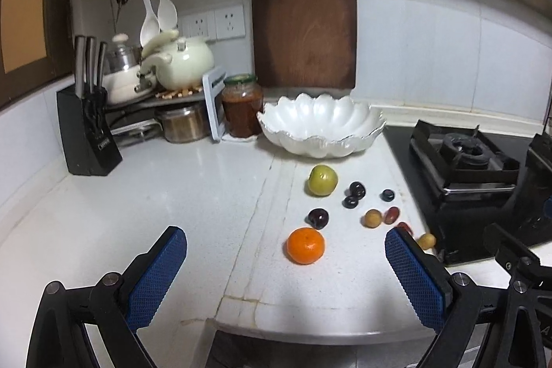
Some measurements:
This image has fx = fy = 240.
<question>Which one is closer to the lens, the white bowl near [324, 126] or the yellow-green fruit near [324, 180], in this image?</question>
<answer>yellow-green fruit</answer>
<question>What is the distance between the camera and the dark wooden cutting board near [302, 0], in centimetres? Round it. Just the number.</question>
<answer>51</answer>
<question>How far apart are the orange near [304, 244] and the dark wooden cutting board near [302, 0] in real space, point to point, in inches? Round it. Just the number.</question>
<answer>22</answer>
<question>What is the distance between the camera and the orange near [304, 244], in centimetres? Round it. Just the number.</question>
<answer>27</answer>
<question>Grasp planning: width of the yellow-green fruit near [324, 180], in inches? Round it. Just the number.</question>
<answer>2</answer>
